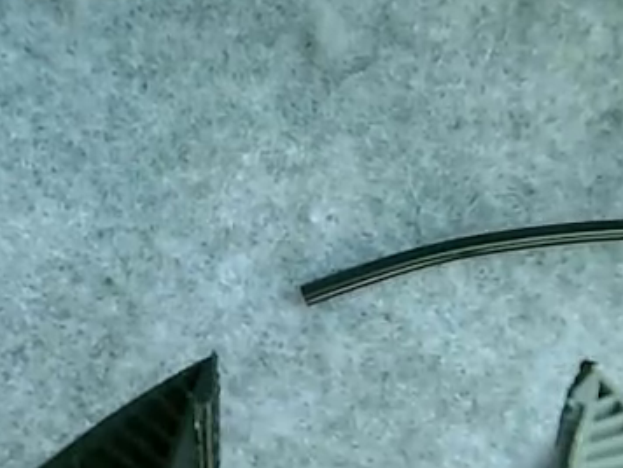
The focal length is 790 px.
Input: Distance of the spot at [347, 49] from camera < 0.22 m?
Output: Yes
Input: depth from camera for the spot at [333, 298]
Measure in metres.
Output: It's about 0.147 m away.
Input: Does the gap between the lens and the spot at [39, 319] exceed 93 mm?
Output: Yes
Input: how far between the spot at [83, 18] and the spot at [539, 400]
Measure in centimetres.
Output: Roughly 11.0 cm in a straight line.
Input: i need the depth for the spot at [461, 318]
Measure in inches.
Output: Somewhere near 6.0 in.
